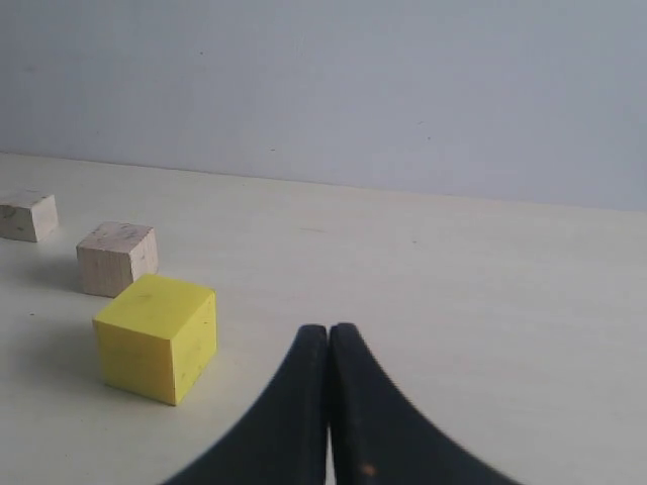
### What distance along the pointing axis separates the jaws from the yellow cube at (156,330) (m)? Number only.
0.185

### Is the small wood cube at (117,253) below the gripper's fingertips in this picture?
no

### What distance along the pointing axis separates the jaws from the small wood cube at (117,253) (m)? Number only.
0.294

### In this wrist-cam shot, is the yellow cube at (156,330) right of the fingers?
no

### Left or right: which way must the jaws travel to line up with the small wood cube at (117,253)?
left

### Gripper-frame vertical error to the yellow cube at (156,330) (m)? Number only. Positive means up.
-0.108

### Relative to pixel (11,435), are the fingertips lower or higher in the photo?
higher

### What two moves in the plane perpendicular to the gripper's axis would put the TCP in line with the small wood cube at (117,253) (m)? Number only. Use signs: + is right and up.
(-0.172, -0.100)

